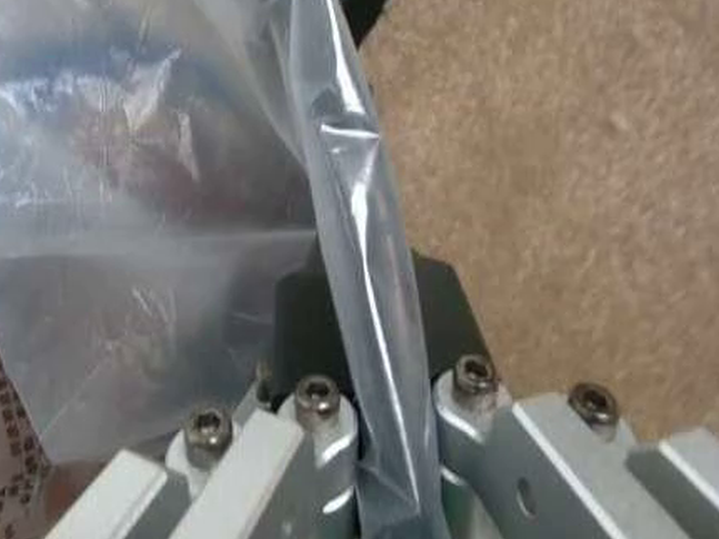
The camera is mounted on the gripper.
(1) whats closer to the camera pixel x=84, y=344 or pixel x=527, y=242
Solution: Pixel x=84, y=344
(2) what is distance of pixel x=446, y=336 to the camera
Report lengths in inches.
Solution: 4.2 in
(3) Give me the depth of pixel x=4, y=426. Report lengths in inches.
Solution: 6.8 in
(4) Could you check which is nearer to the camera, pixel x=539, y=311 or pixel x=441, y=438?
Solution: Pixel x=441, y=438
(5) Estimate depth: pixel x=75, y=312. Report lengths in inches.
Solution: 6.1 in
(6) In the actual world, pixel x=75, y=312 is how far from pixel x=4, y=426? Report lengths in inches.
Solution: 1.9 in
